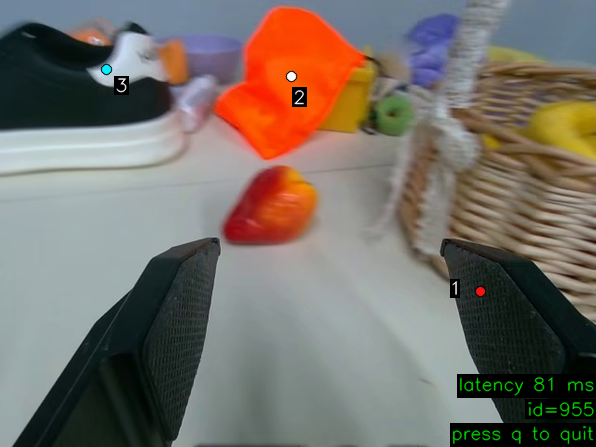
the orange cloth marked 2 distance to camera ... 38.7 centimetres
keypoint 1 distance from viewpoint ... 8.4 centimetres
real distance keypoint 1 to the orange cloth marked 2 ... 35.1 centimetres
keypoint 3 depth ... 27.7 centimetres
